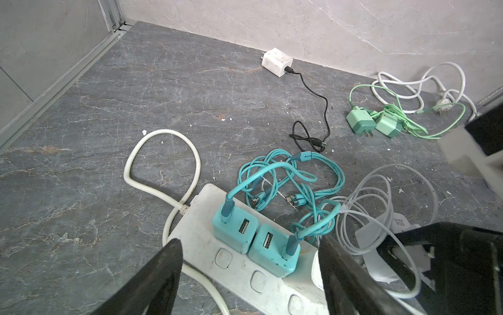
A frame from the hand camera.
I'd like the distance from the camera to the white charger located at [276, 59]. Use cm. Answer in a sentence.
The distance from the camera to the white charger located at [276, 59] is 42 cm.
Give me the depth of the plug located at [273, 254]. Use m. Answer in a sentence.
From the viewpoint of this photo, the plug located at [273, 254] is 0.15 m away.
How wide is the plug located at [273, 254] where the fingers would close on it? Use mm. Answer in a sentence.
The plug located at [273, 254] has a width of 41 mm.
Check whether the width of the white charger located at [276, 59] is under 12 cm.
Yes
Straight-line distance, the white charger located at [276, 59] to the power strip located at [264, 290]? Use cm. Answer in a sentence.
The power strip located at [264, 290] lies at a distance from the white charger located at [276, 59] of about 41 cm.
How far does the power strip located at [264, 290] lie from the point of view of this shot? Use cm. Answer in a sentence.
Seen from the camera, the power strip located at [264, 290] lies at a depth of 18 cm.
